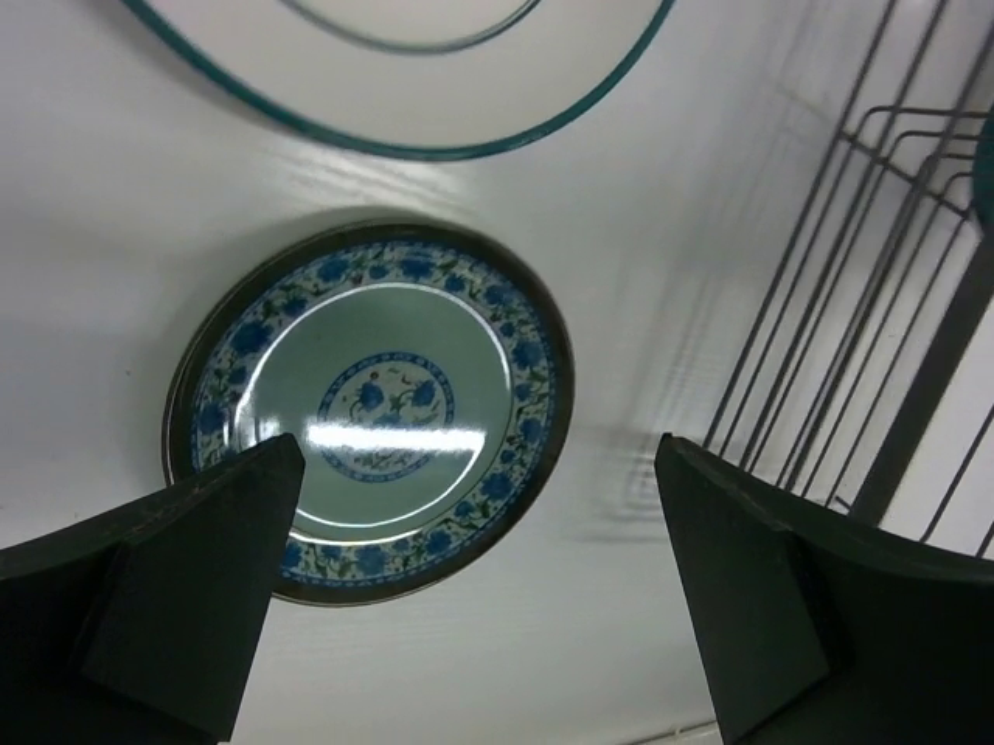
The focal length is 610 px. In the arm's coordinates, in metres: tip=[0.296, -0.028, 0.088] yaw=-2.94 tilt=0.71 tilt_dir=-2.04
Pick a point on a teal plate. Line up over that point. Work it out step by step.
Teal plate: at (375, 404)
Going straight down, the gripper lands at: (374, 358)
Error right in the picture ≈ -0.001 m
Error up in the picture ≈ -0.018 m
Picture right, in the arm's axes = (cos(yaw), sin(yaw)) = (cos(-2.94), sin(-2.94)) = (-0.980, -0.200)
Picture up, in the arm's axes = (-sin(yaw), cos(yaw)) = (0.200, -0.980)
Move = error right × picture right + error up × picture up = -0.001 × (-0.980, -0.200) + (-0.018) × (0.200, -0.980) = (-0.003, 0.018) m
Target = tip + move = (0.296, -0.028) + (-0.003, 0.018) = (0.293, -0.010) m
Distance to move = √((-0.003)² + 0.018²) = 0.018 m
Lined up already (within 0.02 m)? 0.018 < 0.02, so yes
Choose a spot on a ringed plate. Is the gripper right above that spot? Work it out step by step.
Ringed plate: at (437, 97)
Going straight down, the gripper lands at: (374, 358)
Error right in the picture ≈ 0.026 m
Error up in the picture ≈ 0.086 m
Picture right, in the arm's axes = (cos(yaw), sin(yaw)) = (cos(-2.94), sin(-2.94)) = (-0.980, -0.200)
Picture up, in the arm's axes = (-sin(yaw), cos(yaw)) = (0.200, -0.980)
Move = error right × picture right + error up × picture up = 0.026 × (-0.980, -0.200) + 0.086 × (0.200, -0.980) = (-0.008, -0.089) m
Target = tip + move = (0.296, -0.028) + (-0.008, -0.089) = (0.288, -0.117) m
Distance to move = √((-0.008)² + (-0.089)²) = 0.089 m
Lined up (within 0.02 m)? 0.089 ≥ 0.02, so no
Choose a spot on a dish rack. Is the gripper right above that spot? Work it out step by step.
Dish rack: at (870, 280)
Going straight down, the gripper lands at: (374, 358)
Error right in the picture ≈ 0.288 m
Error up in the picture ≈ 0.001 m
Picture right, in the arm's axes = (cos(yaw), sin(yaw)) = (cos(-2.94), sin(-2.94)) = (-0.980, -0.200)
Picture up, in the arm's axes = (-sin(yaw), cos(yaw)) = (0.200, -0.980)
Move = error right × picture right + error up × picture up = 0.288 × (-0.980, -0.200) + 0.001 × (0.200, -0.980) = (-0.282, -0.059) m
Target = tip + move = (0.296, -0.028) + (-0.282, -0.059) = (0.014, -0.087) m
Distance to move = √((-0.282)² + (-0.059)²) = 0.288 m
Lined up (within 0.02 m)? 0.288 ≥ 0.02, so no
